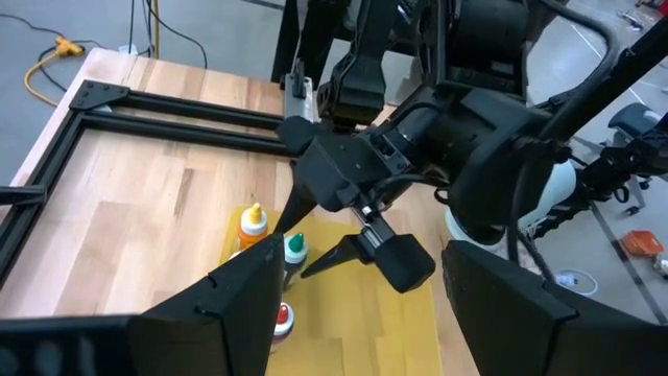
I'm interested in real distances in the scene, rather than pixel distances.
Tell me the distance between the spot at pixel 587,180 and the spot at pixel 544,74. Use a full sentence. Answer: The spot at pixel 587,180 and the spot at pixel 544,74 sit about 2.636 m from each other.
How far away does the spot at pixel 587,180 sit from the point where this was shot? Use a full sentence. Answer: The photo places the spot at pixel 587,180 at a depth of 0.737 m.
What's the 3D distance the spot at pixel 270,301 to the spot at pixel 8,215? Reply in plain English. Answer: Straight-line distance, the spot at pixel 270,301 to the spot at pixel 8,215: 0.441 m.
From the camera's point of view, is the spot at pixel 12,261 more than 0.5 m away? Answer: no
Which one is closer up, the spot at pixel 444,88 or the spot at pixel 187,193? Use a full sentence. Answer: Weighing the spot at pixel 444,88 against the spot at pixel 187,193 for camera distance, the nearer is the spot at pixel 444,88.
Which is farther out, the spot at pixel 544,74 or the spot at pixel 8,215? Use a full sentence. Answer: Measured from the camera, the farther of the spot at pixel 544,74 and the spot at pixel 8,215 is the spot at pixel 544,74.
